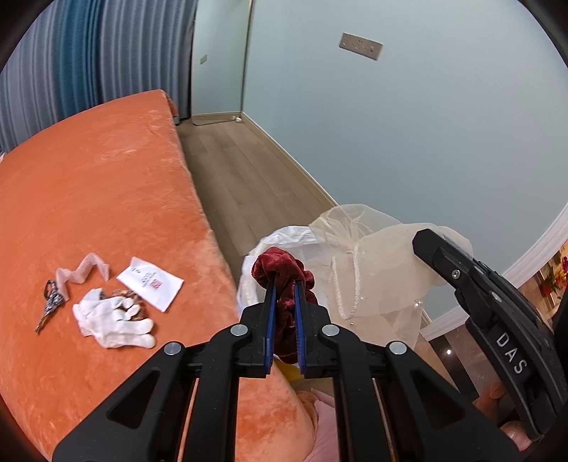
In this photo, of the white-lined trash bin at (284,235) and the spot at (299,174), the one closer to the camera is the white-lined trash bin at (284,235).
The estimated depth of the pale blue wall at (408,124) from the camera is 71.6 centimetres.
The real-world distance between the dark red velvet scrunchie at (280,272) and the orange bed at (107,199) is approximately 54.9 centimetres.
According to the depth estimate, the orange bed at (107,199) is 41.5 centimetres from the camera.
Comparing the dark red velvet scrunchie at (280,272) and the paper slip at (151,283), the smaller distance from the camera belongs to the dark red velvet scrunchie.
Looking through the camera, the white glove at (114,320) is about 23.4 centimetres away.
